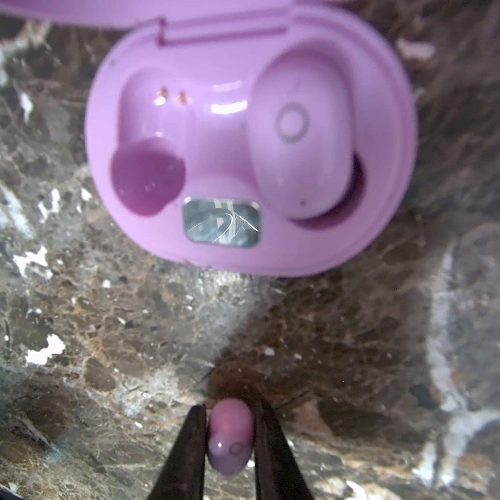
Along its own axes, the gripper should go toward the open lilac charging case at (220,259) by 0.001 metres to the left and 0.062 metres up.
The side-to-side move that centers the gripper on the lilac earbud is 0.002 metres to the right.
